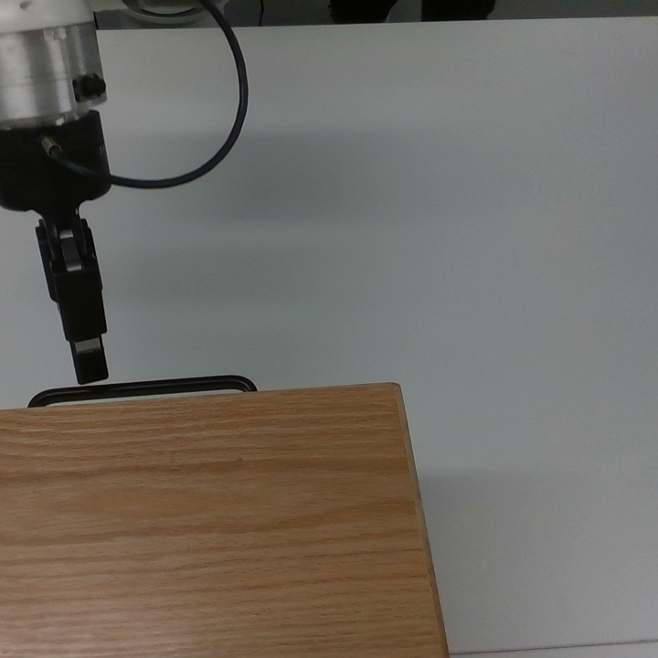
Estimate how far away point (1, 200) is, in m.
0.514
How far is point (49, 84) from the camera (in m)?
0.470
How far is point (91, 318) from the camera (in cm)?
52.6
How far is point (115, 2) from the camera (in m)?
0.543
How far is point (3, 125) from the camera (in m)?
0.495
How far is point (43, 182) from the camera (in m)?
0.496
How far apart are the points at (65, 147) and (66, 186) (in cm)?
2.4
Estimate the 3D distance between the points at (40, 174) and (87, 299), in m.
0.081
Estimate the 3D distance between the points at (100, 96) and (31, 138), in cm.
5.1
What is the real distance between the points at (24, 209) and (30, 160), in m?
0.032
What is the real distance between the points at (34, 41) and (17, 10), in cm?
1.8
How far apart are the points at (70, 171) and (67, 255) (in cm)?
5.1
